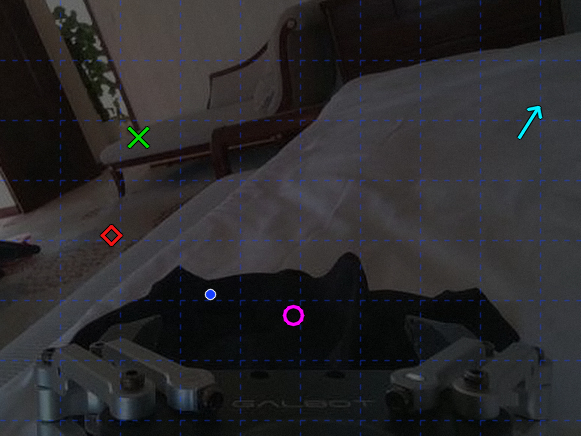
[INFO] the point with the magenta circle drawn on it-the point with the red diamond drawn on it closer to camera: The point with the magenta circle drawn on it
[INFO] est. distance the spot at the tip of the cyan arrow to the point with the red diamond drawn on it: 270 cm
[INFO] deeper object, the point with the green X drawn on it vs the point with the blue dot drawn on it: The point with the green X drawn on it
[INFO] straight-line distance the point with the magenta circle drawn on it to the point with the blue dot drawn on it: 7 cm
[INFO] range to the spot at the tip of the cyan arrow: 79 cm
